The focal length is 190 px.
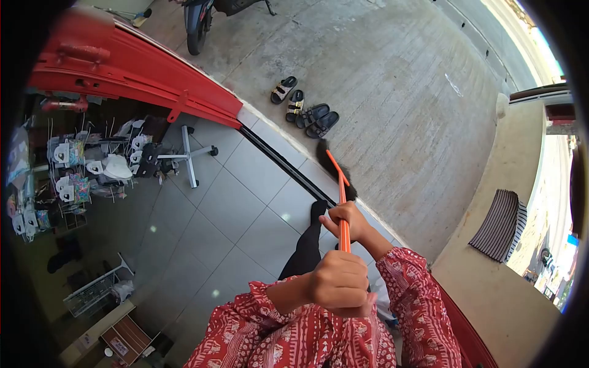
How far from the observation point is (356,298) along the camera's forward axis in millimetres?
154

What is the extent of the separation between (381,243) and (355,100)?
3.578 feet

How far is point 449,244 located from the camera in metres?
1.10

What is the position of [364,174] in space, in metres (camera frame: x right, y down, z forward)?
(0.447, -0.102, 1.171)

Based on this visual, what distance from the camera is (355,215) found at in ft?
1.18

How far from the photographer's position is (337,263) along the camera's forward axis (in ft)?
0.63

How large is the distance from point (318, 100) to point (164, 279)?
226.5 centimetres

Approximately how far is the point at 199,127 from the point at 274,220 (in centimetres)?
84.9

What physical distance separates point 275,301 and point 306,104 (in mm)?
1138

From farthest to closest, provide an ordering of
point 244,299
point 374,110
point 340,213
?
point 374,110
point 340,213
point 244,299

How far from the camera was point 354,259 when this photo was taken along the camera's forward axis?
0.660 ft

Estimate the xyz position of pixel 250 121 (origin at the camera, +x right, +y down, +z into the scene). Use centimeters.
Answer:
(-28.4, -43.6, 111.5)

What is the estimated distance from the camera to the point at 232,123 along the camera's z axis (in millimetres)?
1053

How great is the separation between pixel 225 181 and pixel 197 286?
1.12m

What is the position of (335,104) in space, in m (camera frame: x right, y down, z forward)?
(0.266, -0.574, 1.155)

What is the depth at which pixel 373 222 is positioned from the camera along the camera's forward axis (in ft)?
3.61

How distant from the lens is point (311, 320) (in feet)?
0.78

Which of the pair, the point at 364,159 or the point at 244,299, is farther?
the point at 364,159

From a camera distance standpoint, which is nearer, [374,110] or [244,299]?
[244,299]

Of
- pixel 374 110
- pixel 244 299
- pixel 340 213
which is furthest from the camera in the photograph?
pixel 374 110

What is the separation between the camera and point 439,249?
3.743ft

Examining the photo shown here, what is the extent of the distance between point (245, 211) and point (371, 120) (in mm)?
1037

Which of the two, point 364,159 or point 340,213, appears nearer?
point 340,213
